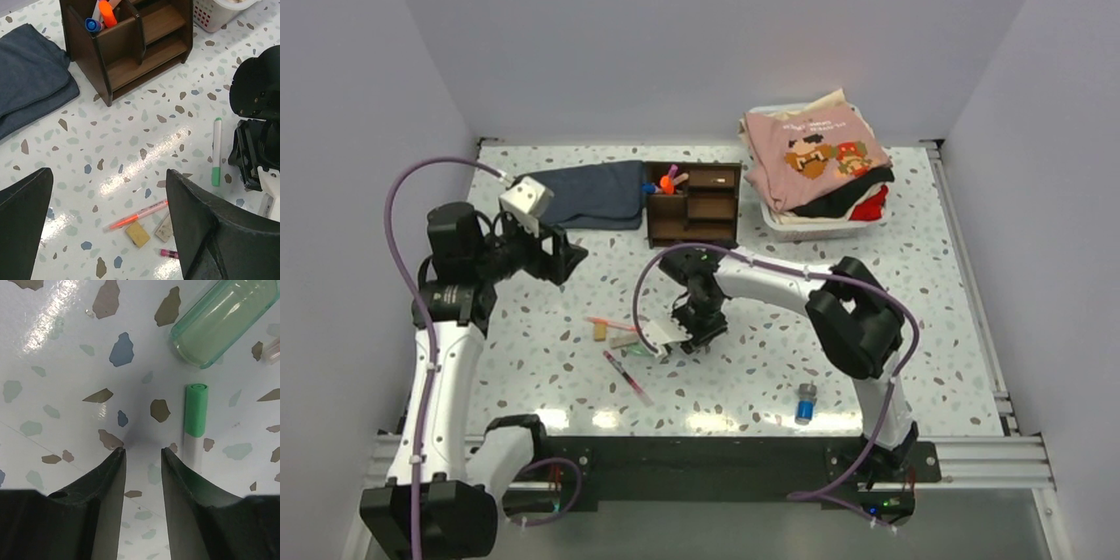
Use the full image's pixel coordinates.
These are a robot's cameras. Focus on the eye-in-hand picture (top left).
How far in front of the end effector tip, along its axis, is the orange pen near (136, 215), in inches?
2.7 in.
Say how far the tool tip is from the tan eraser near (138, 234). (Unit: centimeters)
23.9 cm.
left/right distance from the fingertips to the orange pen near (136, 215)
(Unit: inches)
Right by 1.2 in.
